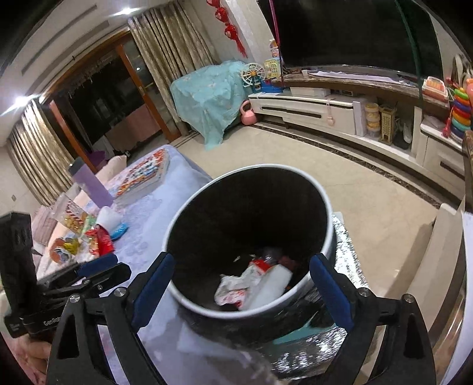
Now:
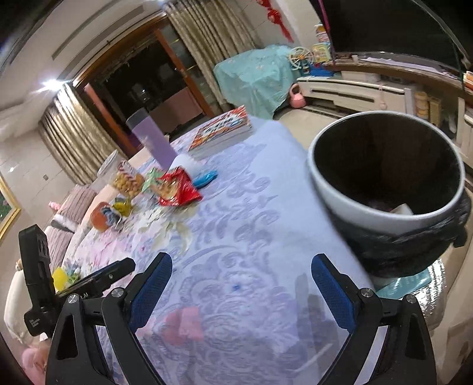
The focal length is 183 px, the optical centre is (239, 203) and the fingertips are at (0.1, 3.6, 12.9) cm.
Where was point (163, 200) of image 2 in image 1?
[91, 250]
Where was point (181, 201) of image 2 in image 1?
[101, 253]
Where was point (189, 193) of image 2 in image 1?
[106, 246]
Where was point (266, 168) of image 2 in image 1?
[151, 230]
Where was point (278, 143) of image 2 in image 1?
[171, 200]
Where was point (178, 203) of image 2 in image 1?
[99, 255]
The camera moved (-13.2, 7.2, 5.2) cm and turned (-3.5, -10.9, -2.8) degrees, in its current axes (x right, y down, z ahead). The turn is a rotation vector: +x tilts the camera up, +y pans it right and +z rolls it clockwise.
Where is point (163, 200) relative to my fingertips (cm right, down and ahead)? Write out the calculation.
Match in image 1: (91, 250)
Lens distortion: too large to triangulate
Estimated depth ≈ 29.3 cm
Right of the camera ≈ -13.1 cm
Down from the camera ≈ -0.5 cm
Offset = (right, down, depth) − fingertips = (-13.1, -0.5, 29.3) − (0.1, 3.6, 12.9) = (-13.2, -4.1, 16.4) cm
Would closing now pinch that exact spot? no
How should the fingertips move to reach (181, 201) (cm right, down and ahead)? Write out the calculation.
Match in image 1: (101, 253)
Lens distortion: too large to triangulate
Estimated depth ≈ 27.3 cm
Right of the camera ≈ -9.0 cm
Down from the camera ≈ -0.4 cm
Offset = (right, down, depth) − fingertips = (-9.0, -0.4, 27.3) − (0.1, 3.6, 12.9) = (-9.1, -4.0, 14.4) cm
Would closing now pinch that exact spot? no
